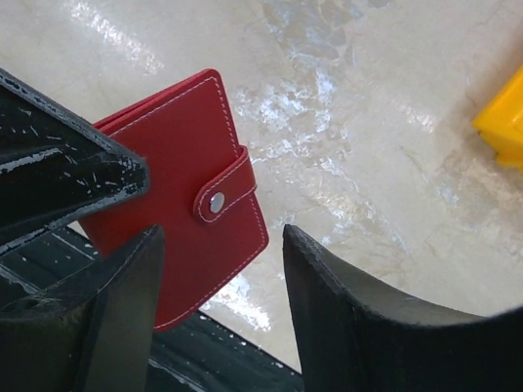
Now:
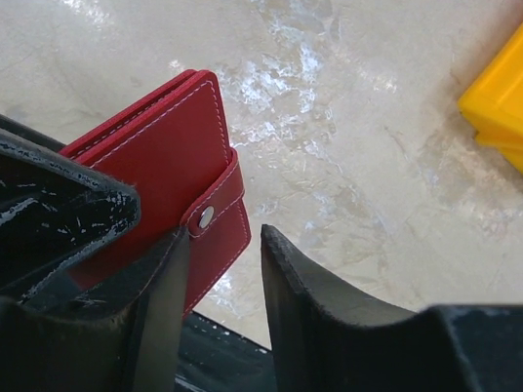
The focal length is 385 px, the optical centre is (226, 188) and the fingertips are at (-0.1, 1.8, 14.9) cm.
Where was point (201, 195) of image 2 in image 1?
[211, 180]
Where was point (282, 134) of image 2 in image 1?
[299, 151]
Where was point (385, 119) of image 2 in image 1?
[401, 139]
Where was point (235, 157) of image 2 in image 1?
[245, 154]
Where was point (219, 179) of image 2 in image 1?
[228, 169]
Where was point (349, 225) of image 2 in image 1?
[367, 242]
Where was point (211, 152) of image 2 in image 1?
[219, 143]
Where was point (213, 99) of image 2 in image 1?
[218, 94]
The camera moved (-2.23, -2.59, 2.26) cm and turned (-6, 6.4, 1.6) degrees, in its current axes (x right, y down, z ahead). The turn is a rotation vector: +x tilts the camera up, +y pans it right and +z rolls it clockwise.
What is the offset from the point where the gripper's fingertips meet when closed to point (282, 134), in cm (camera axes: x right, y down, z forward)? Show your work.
Match in image 1: (299, 151)
Lens distortion: small
Without the rotation = (299, 151) rotated by (6, -6.4, -1.6) degrees = (254, 109)
Disparity in x = 254 - 282 = -28 px
Pixels from centre = 254 - 226 = 28 px
Depth = (focal length * move right - pixels from centre * move ahead) / disparity = (385 * (-2.23) - 28 * 2.26) / (-28) = (-858.55 - 63.28) / (-28) = -921.83 / (-28) = 32.9 cm
Right of the camera = (x - centre x) * depth / focal length = (282 - 226) * 32.9 / 385 = 4.8 cm
Down from the camera = (y - centre y) * depth / focal length = (134 - 188) * 32.9 / 385 = -4.6 cm
From the fingertips = (right, down, depth) - fingertips = (4.8, -4.6, 32.9) - (-0.1, 1.8, 14.9) = (4.9, -6.4, 18.0) cm
Between the fingers? no
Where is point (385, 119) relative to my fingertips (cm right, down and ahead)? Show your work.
Match in image 1: (401, 139)
Lens distortion: small
Without the rotation = (401, 139) rotated by (6, -6.4, -1.6) degrees = (352, 96)
Disparity in x = 352 - 385 = -33 px
Pixels from centre = 352 - 226 = 126 px
Depth = (focal length * move right - pixels from centre * move ahead) / disparity = (385 * (-2.23) - 126 * 2.26) / (-33) = (-858.55 - 284.76) / (-33) = -1143.31 / (-33) = 34.6 cm
Right of the camera ~ 14.4 cm
Down from the camera ~ -6.2 cm
From the fingertips = (right, down, depth) - fingertips = (14.4, -6.2, 34.6) - (-0.1, 1.8, 14.9) = (14.5, -8.0, 19.7) cm
Between the fingers? no
